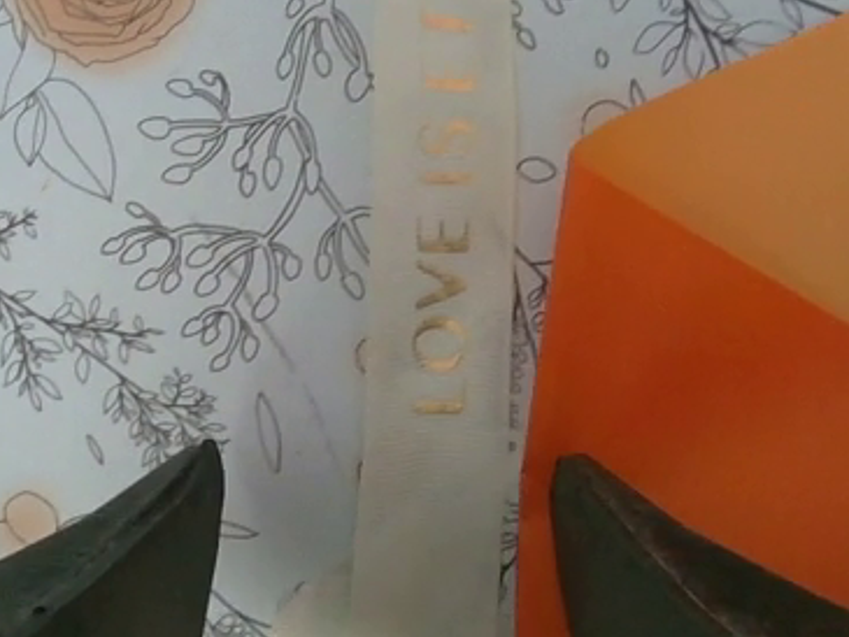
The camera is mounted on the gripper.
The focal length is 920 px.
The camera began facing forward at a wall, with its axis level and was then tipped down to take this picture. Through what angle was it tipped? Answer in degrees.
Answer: 82°.
